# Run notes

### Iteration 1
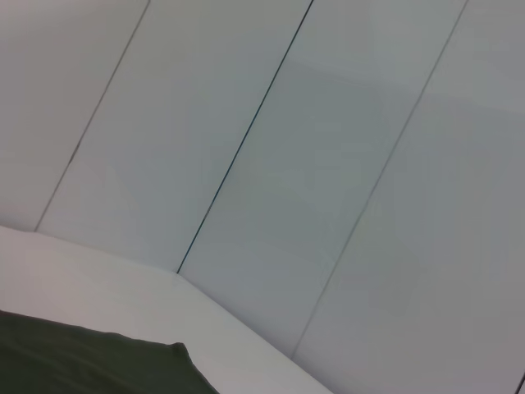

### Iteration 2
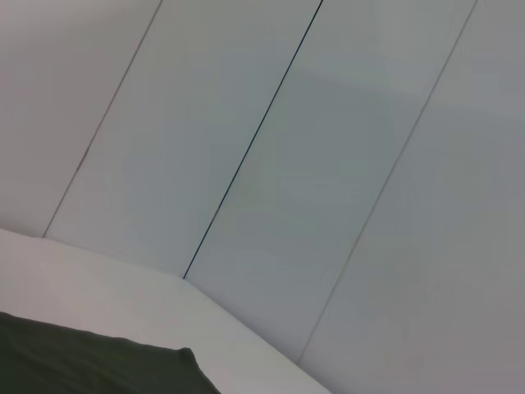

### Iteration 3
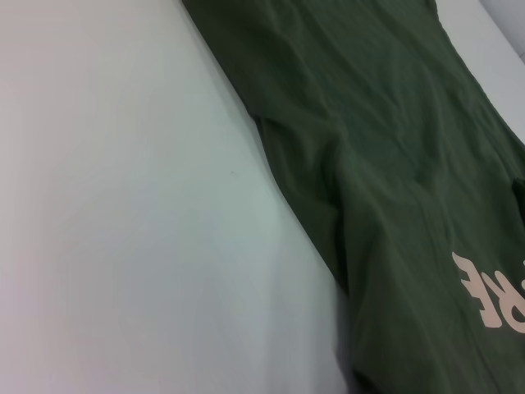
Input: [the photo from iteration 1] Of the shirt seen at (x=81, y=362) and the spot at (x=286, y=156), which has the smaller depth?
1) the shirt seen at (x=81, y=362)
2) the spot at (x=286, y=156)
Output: 1
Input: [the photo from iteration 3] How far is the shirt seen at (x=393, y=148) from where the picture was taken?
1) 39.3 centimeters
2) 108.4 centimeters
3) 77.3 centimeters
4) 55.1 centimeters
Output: 1
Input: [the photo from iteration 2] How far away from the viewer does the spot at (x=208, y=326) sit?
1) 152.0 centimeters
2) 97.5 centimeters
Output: 2
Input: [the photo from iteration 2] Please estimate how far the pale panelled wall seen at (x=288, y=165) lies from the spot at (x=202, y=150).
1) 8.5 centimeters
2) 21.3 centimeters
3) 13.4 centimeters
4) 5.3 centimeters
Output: 2
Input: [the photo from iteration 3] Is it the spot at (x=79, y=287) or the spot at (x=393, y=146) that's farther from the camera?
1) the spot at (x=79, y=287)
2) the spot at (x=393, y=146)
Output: 2
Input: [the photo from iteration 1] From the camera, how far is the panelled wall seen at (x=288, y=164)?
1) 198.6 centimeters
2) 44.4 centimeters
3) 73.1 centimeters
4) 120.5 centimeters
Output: 4
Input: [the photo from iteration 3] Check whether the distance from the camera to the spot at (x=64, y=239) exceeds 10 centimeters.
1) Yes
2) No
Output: 1
